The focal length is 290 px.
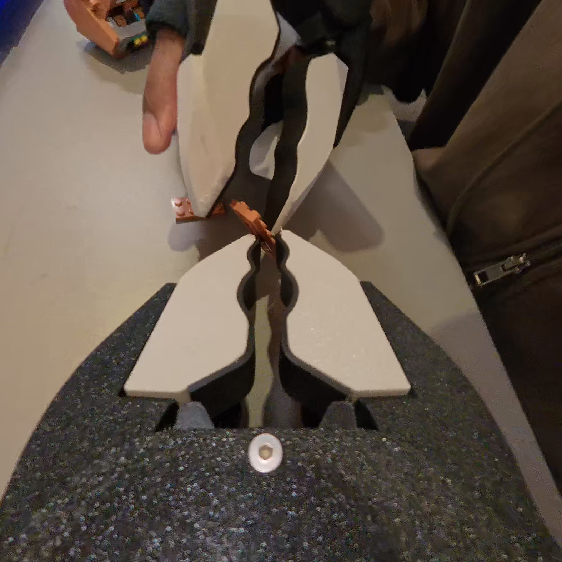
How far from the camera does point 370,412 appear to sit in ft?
0.207

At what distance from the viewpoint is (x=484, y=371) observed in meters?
0.191

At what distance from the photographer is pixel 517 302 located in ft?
0.620

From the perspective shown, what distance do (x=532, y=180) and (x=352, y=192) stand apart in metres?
0.106

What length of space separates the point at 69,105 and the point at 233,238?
0.159m

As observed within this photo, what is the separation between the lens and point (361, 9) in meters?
0.130

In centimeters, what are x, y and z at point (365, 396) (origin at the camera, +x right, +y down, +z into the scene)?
(1.8, 2.5, 6.6)

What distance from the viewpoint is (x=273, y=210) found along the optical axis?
137 mm

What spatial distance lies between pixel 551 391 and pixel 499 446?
16.5cm

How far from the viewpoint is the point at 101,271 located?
155 millimetres

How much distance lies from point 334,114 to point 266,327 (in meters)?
0.118

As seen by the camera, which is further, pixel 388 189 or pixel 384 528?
pixel 388 189

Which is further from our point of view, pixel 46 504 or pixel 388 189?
pixel 388 189

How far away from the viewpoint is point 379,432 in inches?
2.37

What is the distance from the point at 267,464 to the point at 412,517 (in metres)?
0.024

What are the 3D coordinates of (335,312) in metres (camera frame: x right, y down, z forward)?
(0.015, 0.009, 0.085)

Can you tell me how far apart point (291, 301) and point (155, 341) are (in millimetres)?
46

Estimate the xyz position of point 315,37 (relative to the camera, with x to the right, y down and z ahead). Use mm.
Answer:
(16, -115, 126)

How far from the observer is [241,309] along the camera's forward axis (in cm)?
8.5

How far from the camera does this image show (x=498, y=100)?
0.177 m
